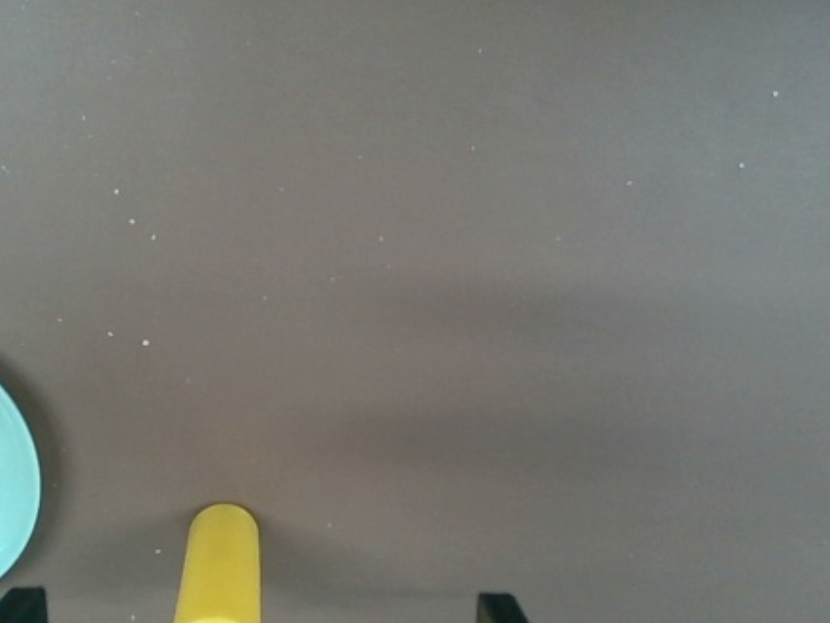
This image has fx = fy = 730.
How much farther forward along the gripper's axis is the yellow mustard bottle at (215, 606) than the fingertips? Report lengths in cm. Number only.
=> 20.6
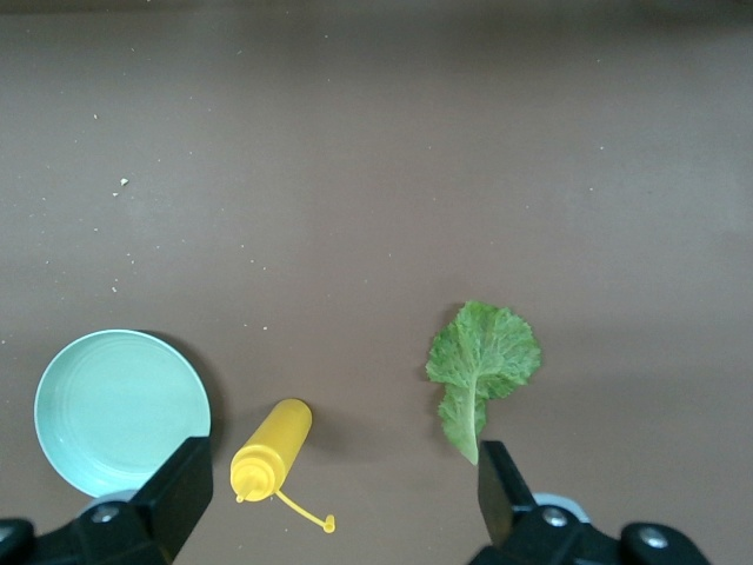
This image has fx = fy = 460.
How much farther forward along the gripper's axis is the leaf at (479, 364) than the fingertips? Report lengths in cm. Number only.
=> 32.5
